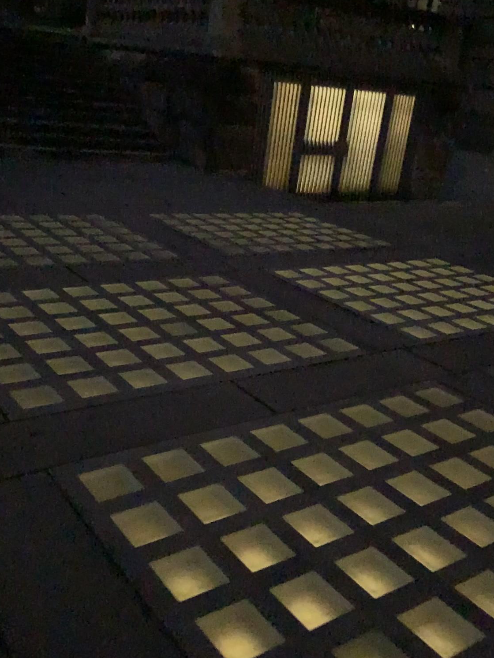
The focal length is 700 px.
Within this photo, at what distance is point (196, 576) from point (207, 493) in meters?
0.44

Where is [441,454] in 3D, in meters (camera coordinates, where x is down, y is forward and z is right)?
(0.54, 3.10, 0.85)

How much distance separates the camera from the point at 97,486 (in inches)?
98.8

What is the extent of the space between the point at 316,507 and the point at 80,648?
3.37 ft

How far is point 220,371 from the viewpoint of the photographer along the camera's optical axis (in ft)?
11.8

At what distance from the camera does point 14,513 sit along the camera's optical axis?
2.30 metres

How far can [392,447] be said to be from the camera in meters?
3.10

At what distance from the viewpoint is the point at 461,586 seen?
230 cm

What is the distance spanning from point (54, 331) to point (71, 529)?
1719 millimetres

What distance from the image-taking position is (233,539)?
2.35m

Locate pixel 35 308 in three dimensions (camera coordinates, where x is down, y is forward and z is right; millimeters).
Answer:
(-119, 4066, -1242)

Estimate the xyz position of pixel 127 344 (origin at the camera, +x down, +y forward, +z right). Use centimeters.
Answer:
(9, 375, -64)

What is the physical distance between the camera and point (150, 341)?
384cm

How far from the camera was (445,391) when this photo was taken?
148 inches

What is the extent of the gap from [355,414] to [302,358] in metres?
0.64

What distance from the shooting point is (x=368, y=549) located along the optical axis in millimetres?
2389
